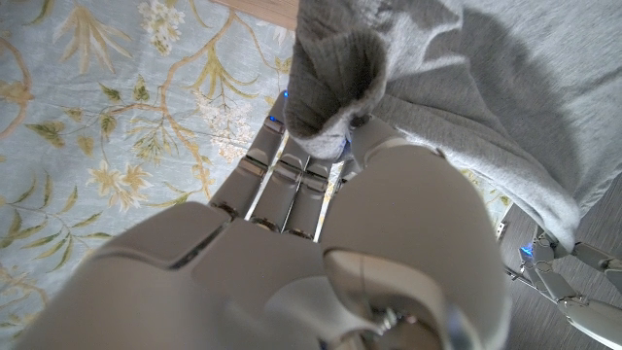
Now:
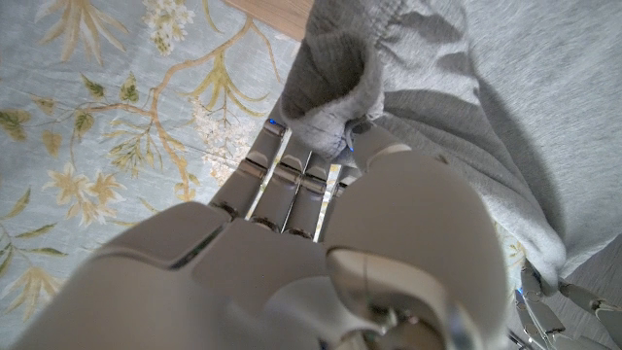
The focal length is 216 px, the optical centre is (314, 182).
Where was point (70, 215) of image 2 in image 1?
[111, 204]
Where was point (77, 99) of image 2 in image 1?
[99, 105]
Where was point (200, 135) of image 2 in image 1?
[206, 121]
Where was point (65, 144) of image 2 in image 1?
[97, 145]
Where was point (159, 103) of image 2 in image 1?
[167, 98]
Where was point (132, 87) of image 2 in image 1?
[142, 87]
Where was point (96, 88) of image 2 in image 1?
[113, 94]
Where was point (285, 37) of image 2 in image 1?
[265, 23]
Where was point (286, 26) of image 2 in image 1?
[265, 14]
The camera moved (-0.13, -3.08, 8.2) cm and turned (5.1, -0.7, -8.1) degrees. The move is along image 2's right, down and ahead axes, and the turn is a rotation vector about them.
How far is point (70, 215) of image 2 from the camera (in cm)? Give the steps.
Same point in image 1: (111, 204)
Lens distortion: small
With the camera's turn undone = (111, 204) rotated by (-5.1, 0.7, 8.1) degrees = (112, 195)
Disparity in x = 112 - 70 = 42 px
Pixels from centre = 112 - 314 = -202 px
Depth = (focal length * move right - pixels from centre * move ahead) / disparity = (216 * (-0.13) - (-202) * 8.2) / 42 = (-28.08 - (-1656.4)) / 42 = 1628.32 / 42 = 38.8 cm
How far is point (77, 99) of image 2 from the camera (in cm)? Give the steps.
Same point in image 1: (99, 105)
Lens distortion: small, but non-square pixels can throw off triangulation
Estimated depth: about 35.0 cm
